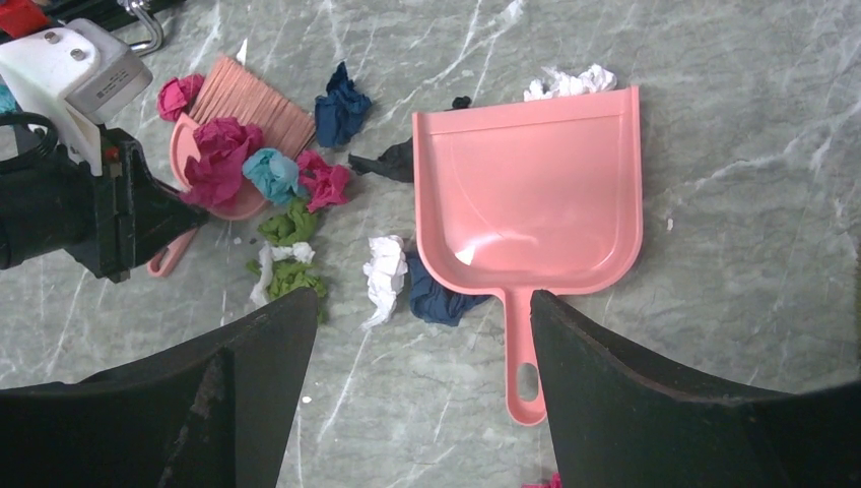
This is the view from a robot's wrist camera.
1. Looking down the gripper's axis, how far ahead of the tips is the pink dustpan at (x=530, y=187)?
13.8 cm
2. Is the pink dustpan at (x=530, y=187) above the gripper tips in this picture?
yes
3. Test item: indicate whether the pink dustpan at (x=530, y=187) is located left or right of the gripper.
right
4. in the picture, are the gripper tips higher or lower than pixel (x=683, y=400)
higher
